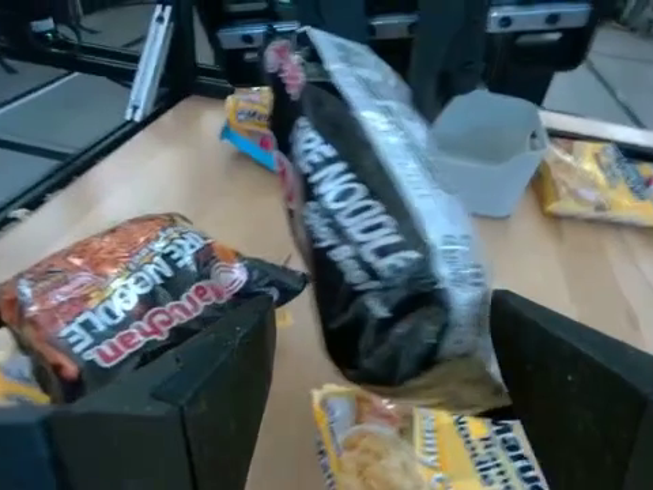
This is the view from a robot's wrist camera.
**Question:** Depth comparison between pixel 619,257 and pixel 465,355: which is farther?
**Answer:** Pixel 619,257.

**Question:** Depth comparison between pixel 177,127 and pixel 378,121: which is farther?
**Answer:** Pixel 177,127.

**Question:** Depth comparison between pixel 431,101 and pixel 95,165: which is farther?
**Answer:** Pixel 95,165.

